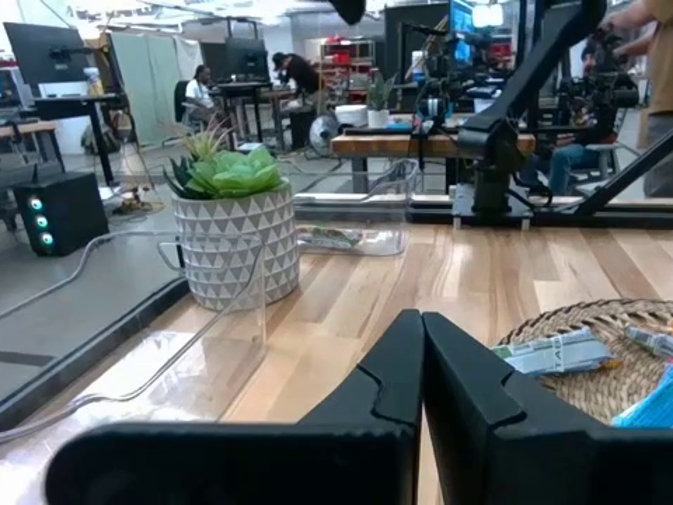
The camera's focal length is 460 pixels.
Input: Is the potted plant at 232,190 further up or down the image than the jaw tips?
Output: Up.
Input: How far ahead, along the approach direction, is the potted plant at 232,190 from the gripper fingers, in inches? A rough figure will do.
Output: 14 inches.
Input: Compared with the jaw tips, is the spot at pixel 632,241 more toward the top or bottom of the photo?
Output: Top.
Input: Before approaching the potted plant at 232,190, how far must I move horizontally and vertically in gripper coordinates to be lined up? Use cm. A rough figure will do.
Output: Left by 17 centimeters; down by 4 centimeters.
